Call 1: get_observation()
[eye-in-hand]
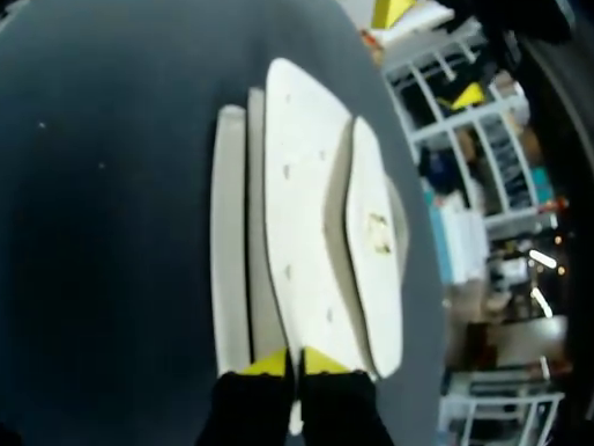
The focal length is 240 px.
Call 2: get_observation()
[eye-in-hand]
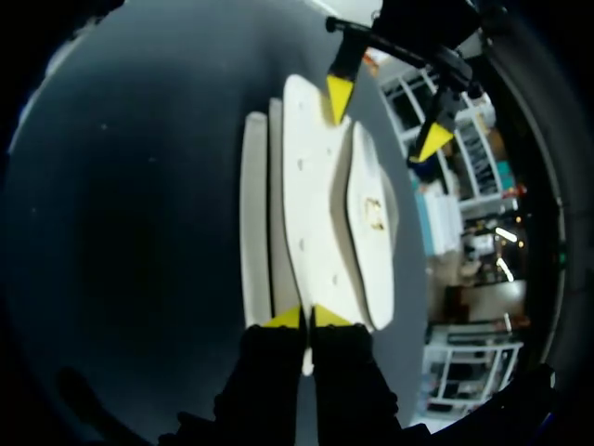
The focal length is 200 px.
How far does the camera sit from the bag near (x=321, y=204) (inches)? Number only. 4.5
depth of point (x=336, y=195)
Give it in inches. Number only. 5.0
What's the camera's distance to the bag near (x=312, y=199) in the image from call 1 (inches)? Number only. 4.9
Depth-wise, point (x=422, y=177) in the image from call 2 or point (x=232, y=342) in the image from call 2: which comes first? point (x=232, y=342) in the image from call 2
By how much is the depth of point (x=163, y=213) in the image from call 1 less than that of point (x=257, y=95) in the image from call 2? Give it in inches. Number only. 1.7
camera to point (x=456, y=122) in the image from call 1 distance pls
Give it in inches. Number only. 91.7
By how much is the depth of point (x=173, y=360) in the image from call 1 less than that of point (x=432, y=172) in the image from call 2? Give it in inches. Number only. 94.3
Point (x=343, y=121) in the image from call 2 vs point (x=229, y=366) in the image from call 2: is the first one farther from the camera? yes
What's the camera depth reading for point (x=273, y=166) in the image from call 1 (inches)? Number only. 4.2
